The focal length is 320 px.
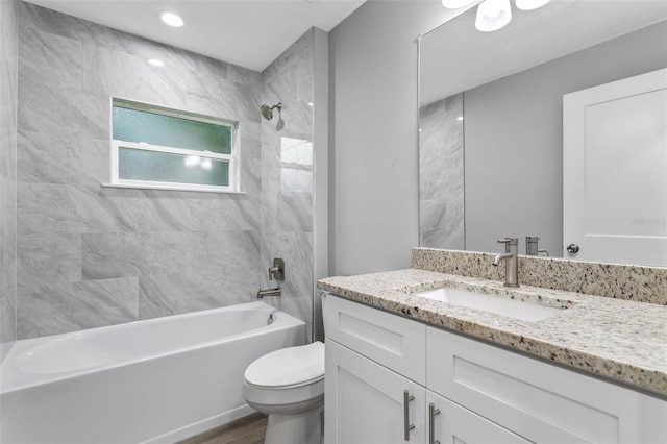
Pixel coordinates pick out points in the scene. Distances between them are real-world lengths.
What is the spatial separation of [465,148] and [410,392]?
3.47 ft

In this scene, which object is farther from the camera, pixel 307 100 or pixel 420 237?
pixel 307 100

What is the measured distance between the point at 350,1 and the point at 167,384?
97.9 inches

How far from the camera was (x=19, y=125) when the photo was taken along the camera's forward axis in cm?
194

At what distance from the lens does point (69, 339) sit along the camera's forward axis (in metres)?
2.03

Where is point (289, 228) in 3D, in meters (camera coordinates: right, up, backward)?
(-0.35, -0.05, -2.51)

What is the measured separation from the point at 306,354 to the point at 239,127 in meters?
1.98

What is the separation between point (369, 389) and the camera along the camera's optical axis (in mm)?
1080

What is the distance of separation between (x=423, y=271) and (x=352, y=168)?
0.86 meters

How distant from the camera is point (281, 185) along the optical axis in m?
2.59

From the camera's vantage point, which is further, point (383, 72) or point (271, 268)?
point (271, 268)

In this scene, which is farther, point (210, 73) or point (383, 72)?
point (210, 73)

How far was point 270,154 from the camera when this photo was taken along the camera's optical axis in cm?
275

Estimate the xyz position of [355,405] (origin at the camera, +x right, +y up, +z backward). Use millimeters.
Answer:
(80, -656, -1134)

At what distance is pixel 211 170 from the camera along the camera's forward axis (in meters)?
2.74

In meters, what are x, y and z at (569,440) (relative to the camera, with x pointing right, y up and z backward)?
(0.45, -0.42, -0.61)

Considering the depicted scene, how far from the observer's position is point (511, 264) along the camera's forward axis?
3.86 feet

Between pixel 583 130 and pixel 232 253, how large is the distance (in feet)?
8.07

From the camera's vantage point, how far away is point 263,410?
1.52 metres

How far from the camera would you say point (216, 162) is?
2773 mm

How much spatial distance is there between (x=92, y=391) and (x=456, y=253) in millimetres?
1873

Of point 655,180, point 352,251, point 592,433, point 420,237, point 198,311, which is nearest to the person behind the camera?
point 592,433

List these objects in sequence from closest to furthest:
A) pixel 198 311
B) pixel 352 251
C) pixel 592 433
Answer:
1. pixel 592 433
2. pixel 352 251
3. pixel 198 311
